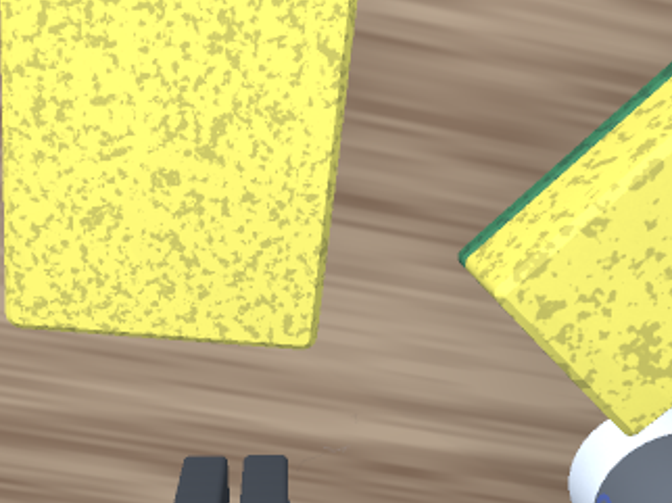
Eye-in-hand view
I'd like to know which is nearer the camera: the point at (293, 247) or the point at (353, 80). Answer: The point at (293, 247)
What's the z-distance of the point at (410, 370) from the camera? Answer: 0.193 m
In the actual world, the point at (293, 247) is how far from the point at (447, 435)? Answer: 0.092 m
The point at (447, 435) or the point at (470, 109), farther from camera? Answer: The point at (447, 435)
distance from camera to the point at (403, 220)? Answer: 0.179 m
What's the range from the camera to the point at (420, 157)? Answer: 0.174 m
